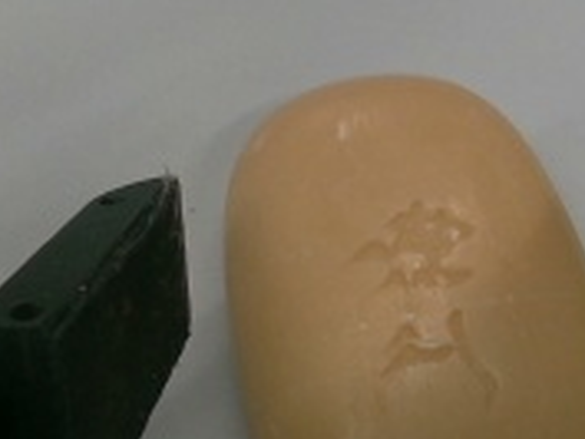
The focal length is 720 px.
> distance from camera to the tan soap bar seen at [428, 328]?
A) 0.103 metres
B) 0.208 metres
A) 0.103 metres
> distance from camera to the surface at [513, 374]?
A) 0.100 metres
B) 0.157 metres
A) 0.100 metres
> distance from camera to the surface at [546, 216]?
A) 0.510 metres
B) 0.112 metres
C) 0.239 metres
B) 0.112 metres
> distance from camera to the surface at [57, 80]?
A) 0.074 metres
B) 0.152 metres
B) 0.152 metres
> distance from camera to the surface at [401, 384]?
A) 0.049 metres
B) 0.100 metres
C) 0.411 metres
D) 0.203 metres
B) 0.100 metres
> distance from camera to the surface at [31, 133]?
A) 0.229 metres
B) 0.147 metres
B) 0.147 metres
